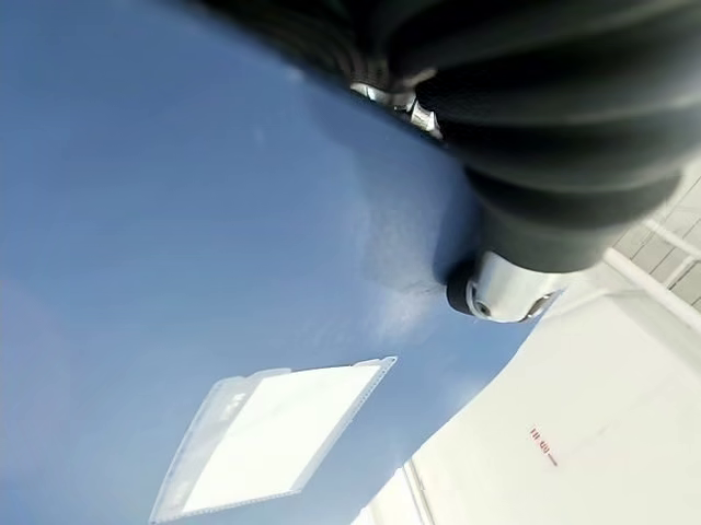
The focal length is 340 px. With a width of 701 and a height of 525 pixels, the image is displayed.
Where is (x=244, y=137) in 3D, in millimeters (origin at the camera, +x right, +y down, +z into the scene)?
(-21, -26, 63)

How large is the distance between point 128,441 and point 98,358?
0.138ft

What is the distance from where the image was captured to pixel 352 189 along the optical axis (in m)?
0.072

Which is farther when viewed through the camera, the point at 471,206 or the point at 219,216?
the point at 471,206

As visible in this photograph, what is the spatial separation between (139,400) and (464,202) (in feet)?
0.369

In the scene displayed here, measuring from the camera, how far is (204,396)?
11.0 centimetres

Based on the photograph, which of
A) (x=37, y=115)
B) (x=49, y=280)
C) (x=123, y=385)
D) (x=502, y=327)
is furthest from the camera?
(x=502, y=327)

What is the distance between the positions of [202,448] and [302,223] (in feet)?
0.350

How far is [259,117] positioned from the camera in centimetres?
6.1

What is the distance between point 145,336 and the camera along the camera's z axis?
0.091 meters

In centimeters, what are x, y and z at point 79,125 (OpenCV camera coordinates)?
(-4.1, -2.3, 5.2)

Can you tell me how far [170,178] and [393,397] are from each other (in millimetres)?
132

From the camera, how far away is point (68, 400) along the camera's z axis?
0.096 metres

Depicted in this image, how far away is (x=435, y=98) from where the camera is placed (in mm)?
68

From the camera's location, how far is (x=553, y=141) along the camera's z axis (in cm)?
6.1

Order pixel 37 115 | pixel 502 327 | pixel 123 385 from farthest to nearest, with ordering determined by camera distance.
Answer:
pixel 502 327 > pixel 123 385 > pixel 37 115

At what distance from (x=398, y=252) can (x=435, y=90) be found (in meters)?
0.046

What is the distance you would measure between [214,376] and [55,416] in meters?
0.045

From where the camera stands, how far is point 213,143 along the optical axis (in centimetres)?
6.3

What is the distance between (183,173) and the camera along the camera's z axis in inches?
2.58

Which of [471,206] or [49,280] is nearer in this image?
[49,280]

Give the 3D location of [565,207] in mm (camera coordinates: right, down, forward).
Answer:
(39, -14, 65)
